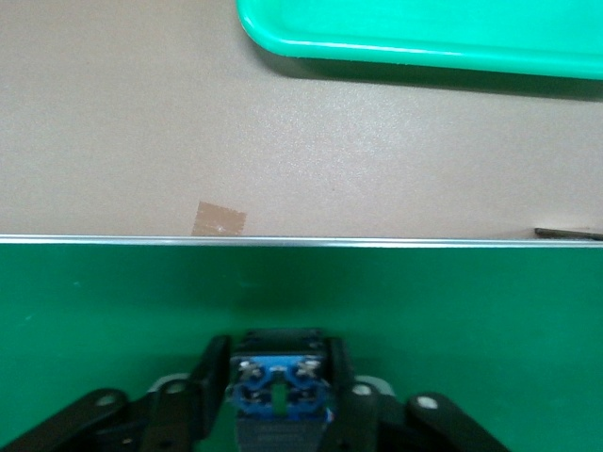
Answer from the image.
From the lens, the dark-green conveyor belt near (x=452, y=301) is about 152 mm away.
Along the camera's viewing axis, the spot at (x=533, y=55) is 189 mm out.
Checking the spot at (x=235, y=150) against the spot at (x=531, y=399), the one with less depth is the spot at (x=531, y=399).
Along the optical axis, the spot at (x=518, y=99) is offset behind the spot at (x=497, y=288) by 60 mm.
